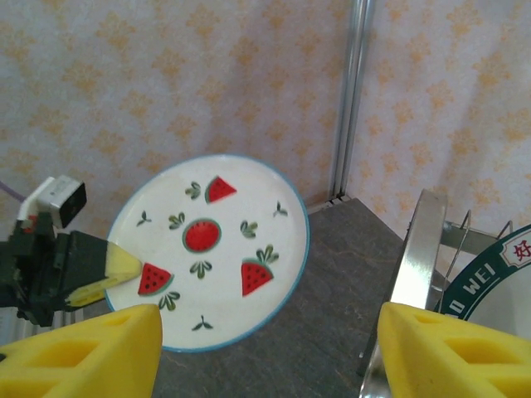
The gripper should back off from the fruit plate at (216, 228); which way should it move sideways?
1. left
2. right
2

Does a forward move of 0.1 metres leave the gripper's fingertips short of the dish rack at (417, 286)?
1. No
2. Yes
1

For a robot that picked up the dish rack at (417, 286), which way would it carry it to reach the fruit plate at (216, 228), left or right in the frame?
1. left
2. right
1

